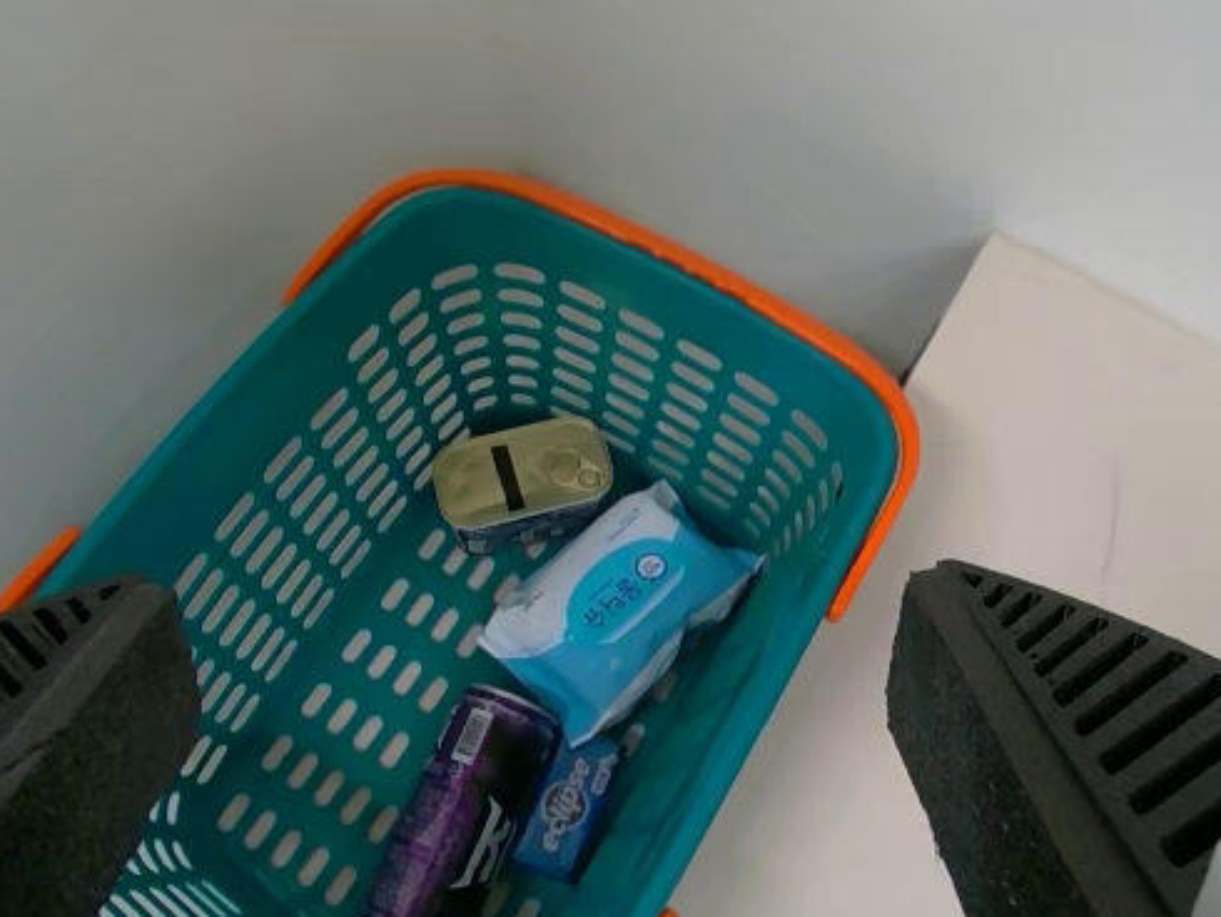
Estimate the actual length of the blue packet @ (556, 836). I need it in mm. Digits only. 75
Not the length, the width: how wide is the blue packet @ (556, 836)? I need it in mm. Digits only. 31
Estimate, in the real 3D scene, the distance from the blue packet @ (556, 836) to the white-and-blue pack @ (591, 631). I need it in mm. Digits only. 106
